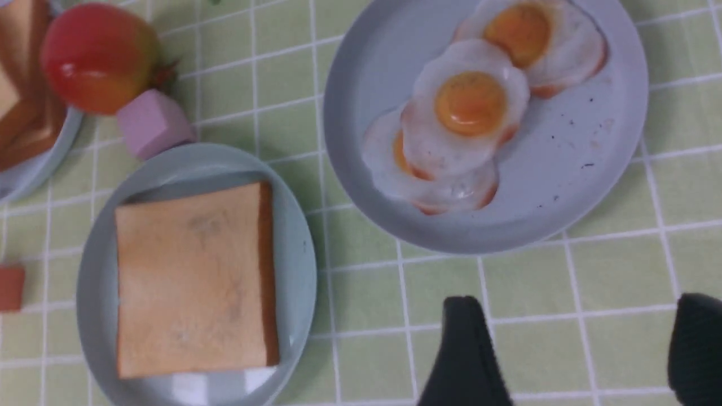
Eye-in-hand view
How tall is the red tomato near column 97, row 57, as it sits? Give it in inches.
3.1
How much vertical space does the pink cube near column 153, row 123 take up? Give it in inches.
1.5
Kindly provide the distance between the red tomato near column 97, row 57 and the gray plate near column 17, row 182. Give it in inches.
6.7
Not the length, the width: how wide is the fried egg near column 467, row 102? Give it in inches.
3.3
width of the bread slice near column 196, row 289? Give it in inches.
4.2
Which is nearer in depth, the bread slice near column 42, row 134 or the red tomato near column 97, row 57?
red tomato
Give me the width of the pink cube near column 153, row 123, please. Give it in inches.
1.7
